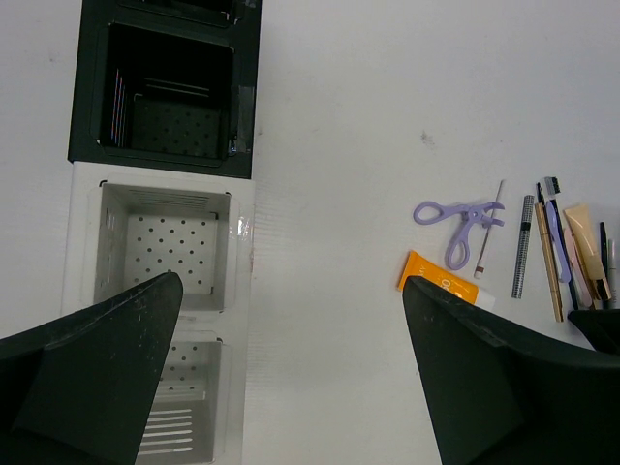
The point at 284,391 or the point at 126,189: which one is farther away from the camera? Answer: point at 284,391
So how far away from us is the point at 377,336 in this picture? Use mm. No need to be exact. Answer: 402
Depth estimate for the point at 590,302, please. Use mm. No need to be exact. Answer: 483
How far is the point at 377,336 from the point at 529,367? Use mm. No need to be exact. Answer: 346
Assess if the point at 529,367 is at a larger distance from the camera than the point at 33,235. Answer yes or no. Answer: no
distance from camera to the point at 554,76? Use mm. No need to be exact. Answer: 493
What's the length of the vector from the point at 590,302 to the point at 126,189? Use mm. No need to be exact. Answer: 552
